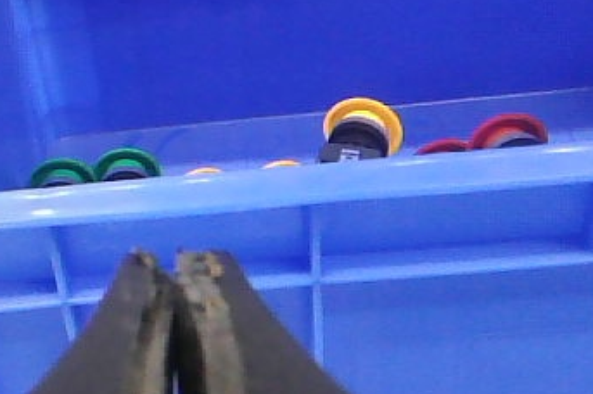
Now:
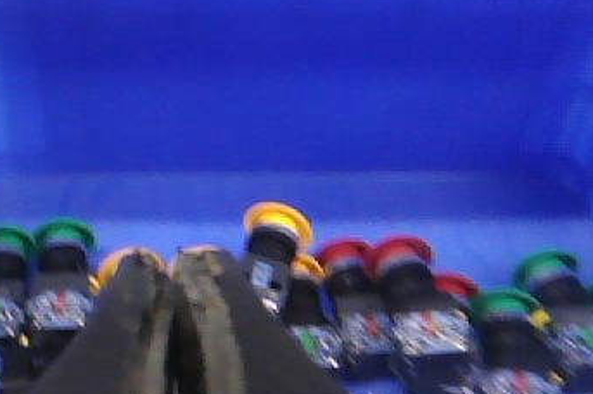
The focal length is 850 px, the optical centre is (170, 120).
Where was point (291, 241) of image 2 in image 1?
[379, 132]
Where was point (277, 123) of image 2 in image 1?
[348, 42]
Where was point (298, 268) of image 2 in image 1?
hidden
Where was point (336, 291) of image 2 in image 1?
hidden
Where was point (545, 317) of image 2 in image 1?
out of view
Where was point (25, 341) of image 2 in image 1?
hidden
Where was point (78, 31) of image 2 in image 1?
out of view
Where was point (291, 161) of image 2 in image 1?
[368, 88]
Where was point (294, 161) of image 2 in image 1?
[372, 88]
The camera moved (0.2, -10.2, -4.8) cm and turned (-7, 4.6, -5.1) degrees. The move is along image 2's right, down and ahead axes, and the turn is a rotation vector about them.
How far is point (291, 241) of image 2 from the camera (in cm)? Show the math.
Match in image 1: (379, 132)
Lens distortion: small
Corrected for the turn = (379, 132) rotated by (7, -4.6, 5.1) degrees = (311, 44)
Disparity in y = 44 - 241 = -197 px
Pixels from centre = 44 - 120 = -76 px
Depth = (focal length * move down - pixels from centre * move ahead) / disparity = (850 * (-10.2) - (-76) * (-4.8)) / (-197) = (-8670 - 364.8) / (-197) = -9034.8 / (-197) = 45.9 cm
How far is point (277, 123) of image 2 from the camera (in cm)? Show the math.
Match in image 1: (348, 42)
Lens distortion: small
Corrected for the turn = (348, 42) rotated by (7, -4.6, 5.1) degrees = (291, -49)
Disparity in y = -49 - 123 = -172 px
Pixels from centre = -49 - 120 = -169 px
Depth = (focal length * move down - pixels from centre * move ahead) / disparity = (850 * (-10.2) - (-169) * (-4.8)) / (-172) = (-8670 - 811.2) / (-172) = -9481.2 / (-172) = 55.1 cm
